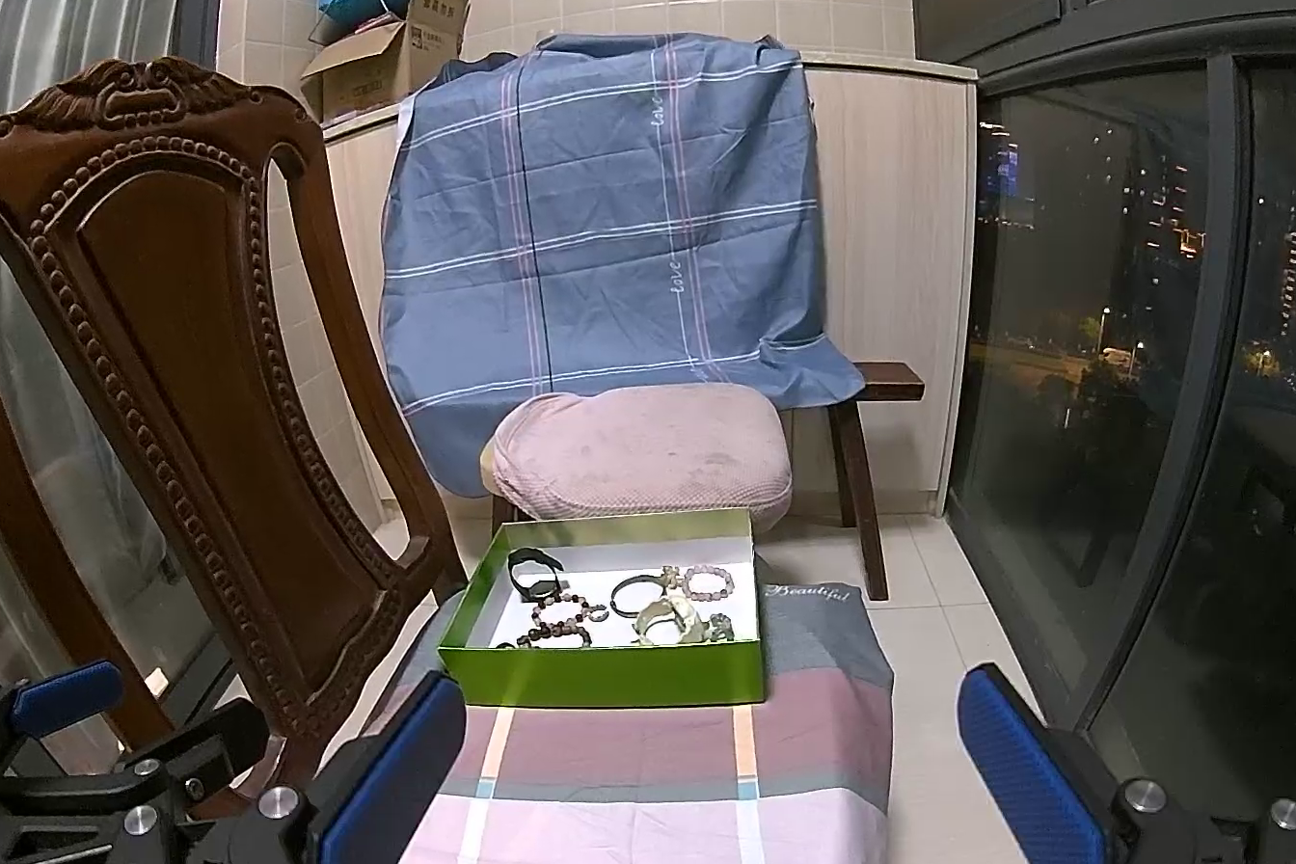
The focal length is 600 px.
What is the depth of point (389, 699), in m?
0.456
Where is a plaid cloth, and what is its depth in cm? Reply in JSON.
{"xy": [629, 853], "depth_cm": 36.1}
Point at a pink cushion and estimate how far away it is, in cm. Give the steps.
Location: (638, 453)
Opposite edges: (486, 445), (789, 457)
Size in the image = sqrt((789 - 486)^2 + (457 - 445)^2) = 303 px
Real size: about 40.2 cm
Distance from the camera = focal length * real size / size in the image = 600 * 40.2 / 303 = 79.6 cm
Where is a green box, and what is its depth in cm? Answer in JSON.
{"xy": [609, 680], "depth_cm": 46.3}
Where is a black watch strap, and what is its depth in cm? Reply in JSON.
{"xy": [534, 576], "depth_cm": 63.9}
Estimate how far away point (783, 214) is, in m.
1.089
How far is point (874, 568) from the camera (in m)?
1.222
